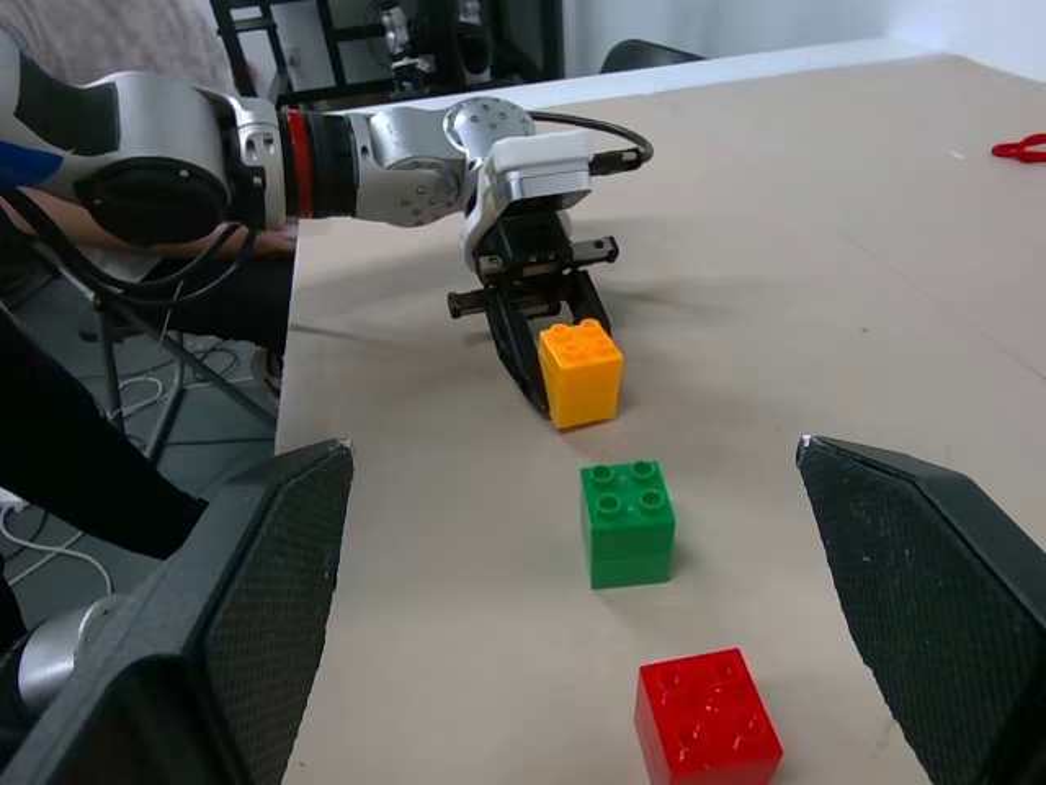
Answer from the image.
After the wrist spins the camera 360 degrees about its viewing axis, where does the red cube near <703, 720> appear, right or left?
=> Right.
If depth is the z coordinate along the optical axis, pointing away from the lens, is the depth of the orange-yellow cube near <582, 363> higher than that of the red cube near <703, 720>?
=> Yes.
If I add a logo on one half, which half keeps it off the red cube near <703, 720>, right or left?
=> Left.
